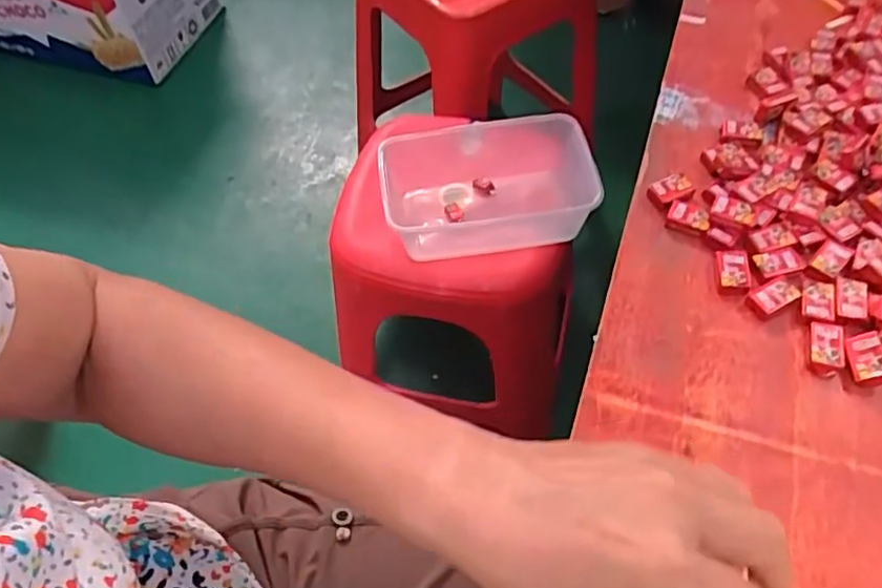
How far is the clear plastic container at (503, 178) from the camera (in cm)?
78.7
